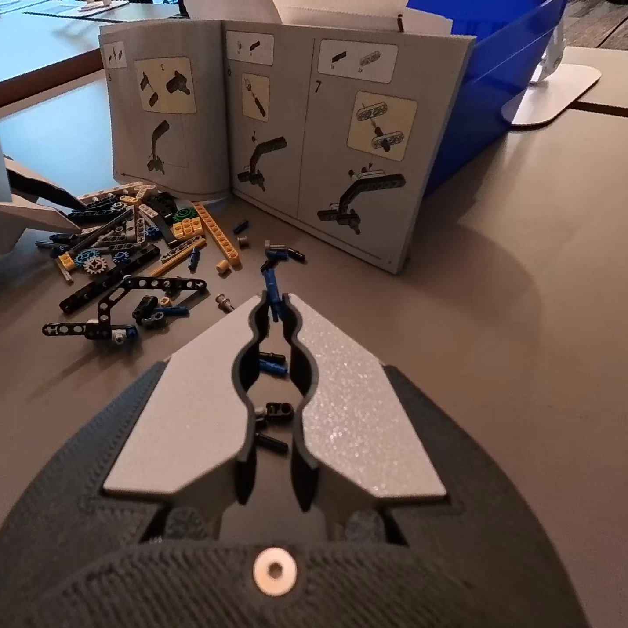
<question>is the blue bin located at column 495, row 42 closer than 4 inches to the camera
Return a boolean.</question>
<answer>false</answer>
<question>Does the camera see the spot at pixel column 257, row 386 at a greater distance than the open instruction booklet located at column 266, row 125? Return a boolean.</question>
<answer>false</answer>
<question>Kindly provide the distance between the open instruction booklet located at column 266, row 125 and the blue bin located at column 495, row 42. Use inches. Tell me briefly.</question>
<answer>Looks like 6.1 inches.</answer>
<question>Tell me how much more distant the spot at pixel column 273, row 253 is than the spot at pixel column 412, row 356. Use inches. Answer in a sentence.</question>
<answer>The spot at pixel column 273, row 253 is farther by 2.4 inches.</answer>
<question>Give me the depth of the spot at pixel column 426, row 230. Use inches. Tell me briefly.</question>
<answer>Close to 11.2 inches.</answer>
